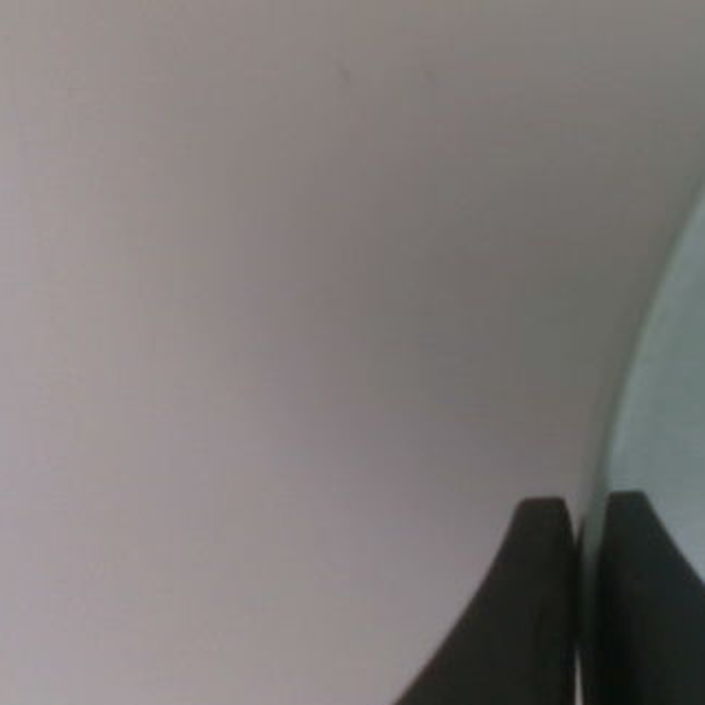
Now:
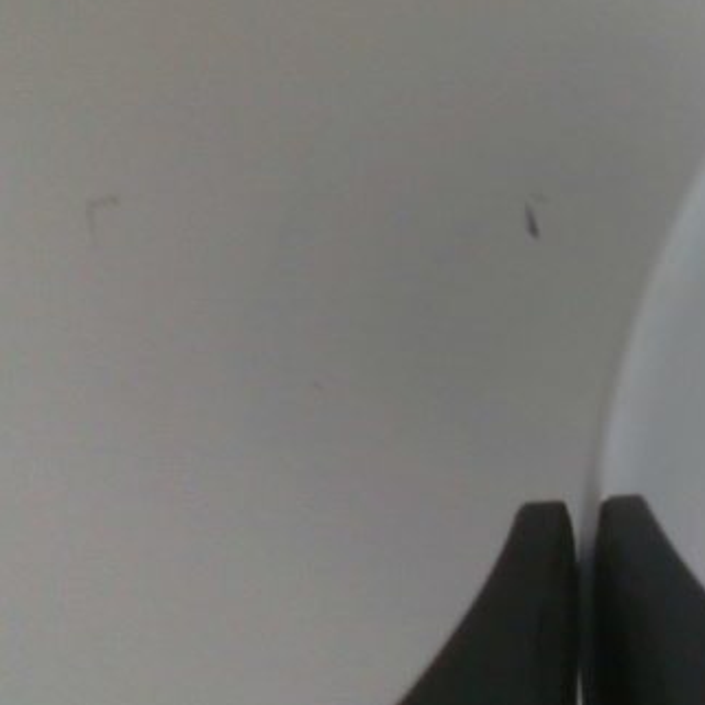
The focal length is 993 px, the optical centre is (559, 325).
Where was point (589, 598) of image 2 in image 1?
on the gripper
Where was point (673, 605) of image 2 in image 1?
on the gripper
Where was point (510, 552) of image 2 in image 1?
on the gripper
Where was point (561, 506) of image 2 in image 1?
on the gripper
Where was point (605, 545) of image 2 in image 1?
on the gripper
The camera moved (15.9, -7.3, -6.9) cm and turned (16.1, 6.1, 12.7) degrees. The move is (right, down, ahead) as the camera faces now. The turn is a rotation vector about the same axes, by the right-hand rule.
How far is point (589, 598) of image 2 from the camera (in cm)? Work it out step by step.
Match in image 1: it moves with the camera, so can't triangulate
Estimated depth: about 11.5 cm
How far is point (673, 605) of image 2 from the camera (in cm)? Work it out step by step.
Match in image 1: it moves with the camera, so can't triangulate
Estimated depth: about 9.0 cm
